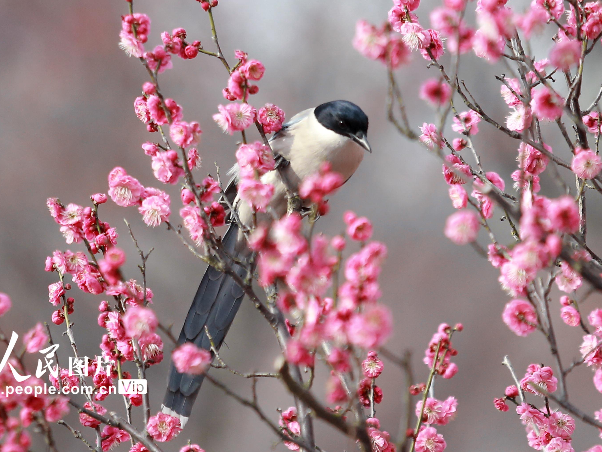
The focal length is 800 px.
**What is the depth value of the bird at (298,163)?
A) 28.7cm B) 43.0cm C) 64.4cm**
C

